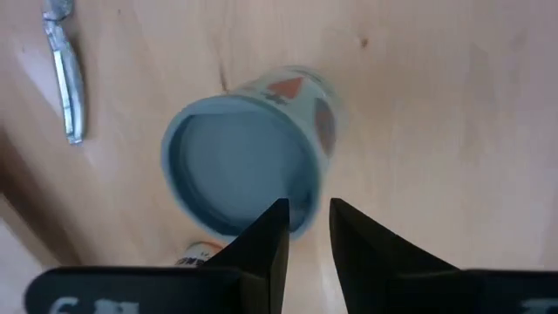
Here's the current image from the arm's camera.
Which one is deeper in the image, the surface at [76, 201] or the surface at [500, 15]? The surface at [76, 201]
distance camera the surface at [101, 222]
A rough figure will do. 29cm
depth from camera for the surface at [426, 28]
A rough figure will do. 14cm
camera to the surface at [105, 140] distance pls
A rough figure will do. 24cm
